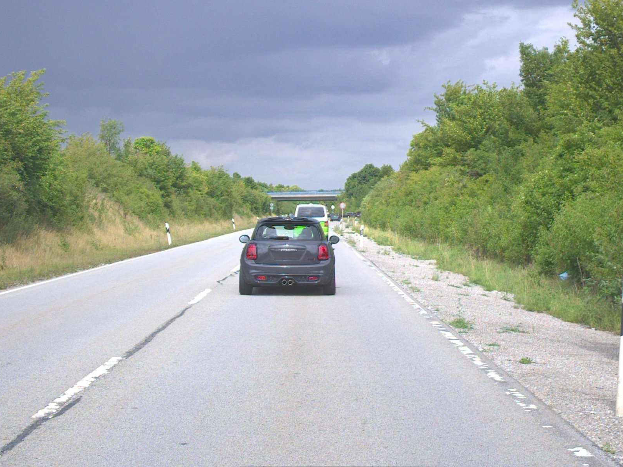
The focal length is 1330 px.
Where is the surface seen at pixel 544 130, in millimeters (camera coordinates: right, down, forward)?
(8984, -3935, 51323)

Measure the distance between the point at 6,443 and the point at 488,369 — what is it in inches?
218

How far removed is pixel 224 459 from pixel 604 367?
19.1ft

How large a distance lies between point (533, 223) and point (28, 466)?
87.7 ft

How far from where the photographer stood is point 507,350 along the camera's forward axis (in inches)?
578

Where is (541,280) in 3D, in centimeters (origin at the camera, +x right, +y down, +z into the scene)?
(521, 105, 3022)

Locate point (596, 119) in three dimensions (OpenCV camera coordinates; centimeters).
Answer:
(837, -333, 3914)

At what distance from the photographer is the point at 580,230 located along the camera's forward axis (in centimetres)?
2503

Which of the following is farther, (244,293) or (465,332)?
(244,293)

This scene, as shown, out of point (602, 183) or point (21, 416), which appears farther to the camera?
point (602, 183)

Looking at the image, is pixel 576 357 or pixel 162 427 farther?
pixel 576 357

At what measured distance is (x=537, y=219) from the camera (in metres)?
33.2

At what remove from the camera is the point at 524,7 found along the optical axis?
1265 centimetres

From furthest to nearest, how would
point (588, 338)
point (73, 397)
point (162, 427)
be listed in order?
point (588, 338), point (73, 397), point (162, 427)

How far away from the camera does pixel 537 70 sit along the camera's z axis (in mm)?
52376

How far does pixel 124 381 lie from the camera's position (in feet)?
38.4

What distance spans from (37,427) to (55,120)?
4008cm

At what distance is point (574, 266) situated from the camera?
28.5m

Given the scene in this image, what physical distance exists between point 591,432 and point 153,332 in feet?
26.3

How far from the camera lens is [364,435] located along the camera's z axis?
8963 mm

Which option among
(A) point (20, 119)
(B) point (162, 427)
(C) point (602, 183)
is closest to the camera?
(B) point (162, 427)

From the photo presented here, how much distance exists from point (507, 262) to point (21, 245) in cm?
1553

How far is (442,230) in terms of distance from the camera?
5888 cm
